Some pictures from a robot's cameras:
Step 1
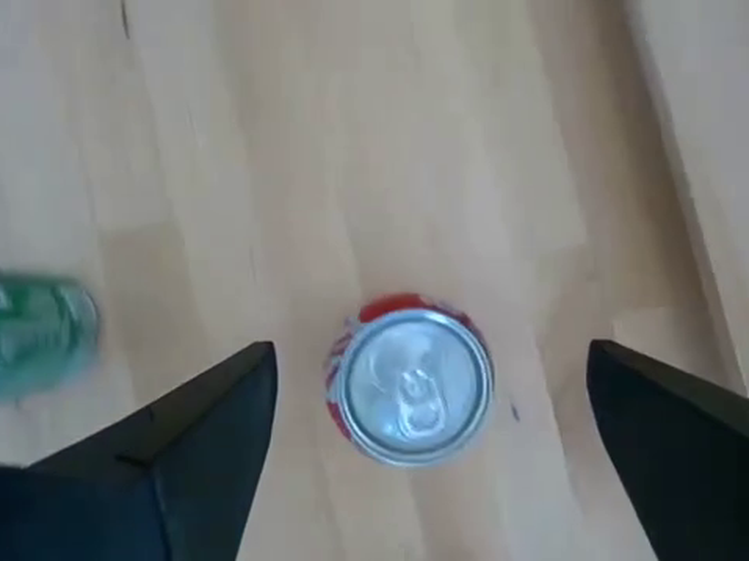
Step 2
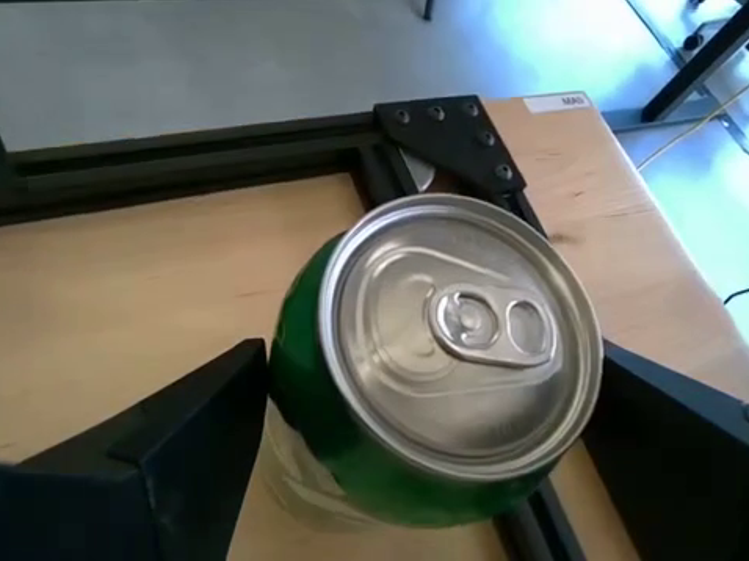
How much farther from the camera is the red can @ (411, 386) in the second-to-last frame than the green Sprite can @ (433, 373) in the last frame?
0.086 metres
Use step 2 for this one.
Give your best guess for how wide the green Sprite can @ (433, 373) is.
0.063 metres
